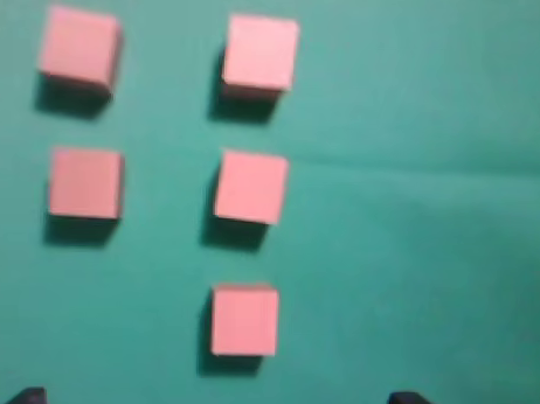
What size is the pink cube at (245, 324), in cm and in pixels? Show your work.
True span ≈ 3.2 cm
Opposite edges: (245, 285), (245, 355)
Span in pixels = 355 − 285 = 70 px
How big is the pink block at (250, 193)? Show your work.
True span ≈ 3.0 cm
Opposite edges: (246, 221), (256, 154)
Span in pixels = √((256 − 246)² + (221 − 154)²) = 68 px
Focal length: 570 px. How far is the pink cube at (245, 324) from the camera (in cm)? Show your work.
Distance = focal length × true span / span in pixels = 570 × 3.2 / 70 = 26.1 cm
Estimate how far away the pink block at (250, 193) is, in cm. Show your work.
Distance = focal length × true span / span in pixels = 570 × 3.0 / 68 = 25.1 cm
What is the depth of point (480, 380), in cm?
30.3
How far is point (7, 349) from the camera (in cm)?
28.3
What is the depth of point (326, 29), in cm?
29.2
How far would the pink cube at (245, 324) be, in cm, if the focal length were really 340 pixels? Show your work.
Distance = focal length × true span / span in pixels = 340 × 3.2 / 70 = 15.5 cm
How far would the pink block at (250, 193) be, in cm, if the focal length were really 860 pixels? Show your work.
Distance = focal length × true span / span in pixels = 860 × 3.0 / 68 = 37.9 cm
